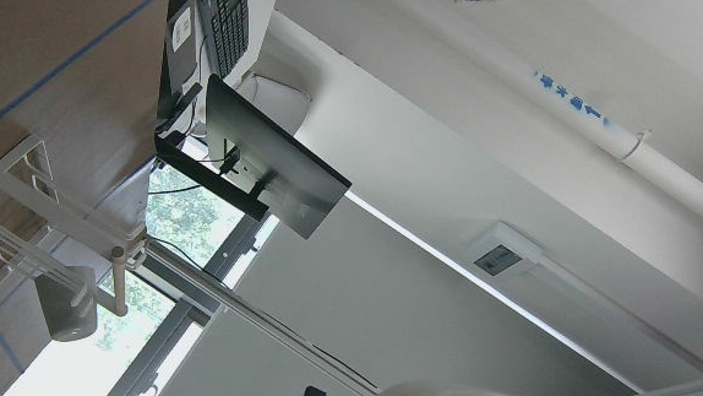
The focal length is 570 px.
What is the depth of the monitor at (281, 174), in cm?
114.0
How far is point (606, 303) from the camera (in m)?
2.59
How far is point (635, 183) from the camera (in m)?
2.45
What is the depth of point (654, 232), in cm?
238.3
